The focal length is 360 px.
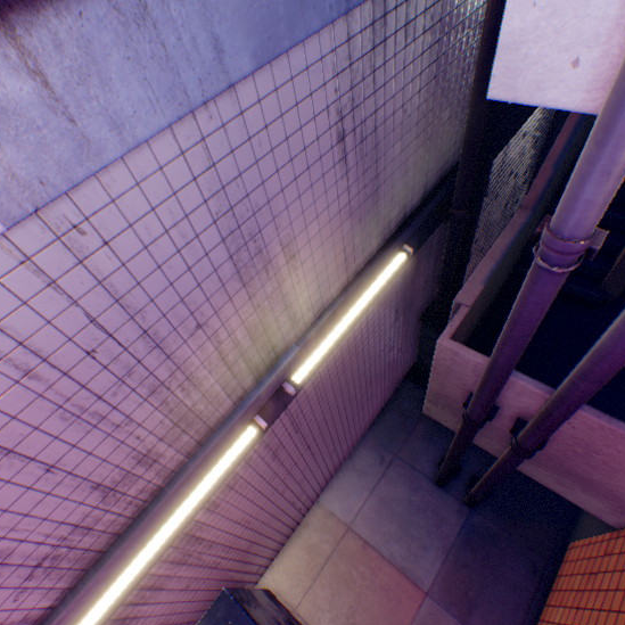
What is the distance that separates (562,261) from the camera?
2.05 meters

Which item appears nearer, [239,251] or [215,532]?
[239,251]

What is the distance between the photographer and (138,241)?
1.82m

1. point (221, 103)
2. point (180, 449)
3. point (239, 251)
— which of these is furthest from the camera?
point (180, 449)

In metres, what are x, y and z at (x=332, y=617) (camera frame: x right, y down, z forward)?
(0.32, 4.77, 5.48)

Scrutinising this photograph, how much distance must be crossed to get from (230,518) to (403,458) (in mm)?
3842

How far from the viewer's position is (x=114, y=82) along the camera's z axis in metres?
1.46

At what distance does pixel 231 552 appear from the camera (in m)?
4.47

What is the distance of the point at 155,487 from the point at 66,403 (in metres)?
1.23

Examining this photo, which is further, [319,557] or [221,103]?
[319,557]

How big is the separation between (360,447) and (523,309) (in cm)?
531

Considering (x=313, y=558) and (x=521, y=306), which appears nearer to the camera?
(x=521, y=306)

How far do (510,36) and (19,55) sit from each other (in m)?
2.13

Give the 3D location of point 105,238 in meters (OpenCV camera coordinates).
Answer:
(-0.95, -0.34, 1.69)

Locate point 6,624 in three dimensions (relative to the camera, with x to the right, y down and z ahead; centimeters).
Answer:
(-188, 192, 215)

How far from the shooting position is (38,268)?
1.52 m

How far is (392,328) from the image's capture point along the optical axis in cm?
565

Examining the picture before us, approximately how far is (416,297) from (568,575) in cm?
444

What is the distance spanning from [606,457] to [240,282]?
3985 mm

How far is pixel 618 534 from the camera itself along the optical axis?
4300 millimetres

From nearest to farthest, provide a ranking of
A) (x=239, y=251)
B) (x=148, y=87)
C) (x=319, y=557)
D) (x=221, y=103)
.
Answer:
(x=148, y=87)
(x=221, y=103)
(x=239, y=251)
(x=319, y=557)

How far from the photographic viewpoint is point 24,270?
148 centimetres

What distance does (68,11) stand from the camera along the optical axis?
1.27 m
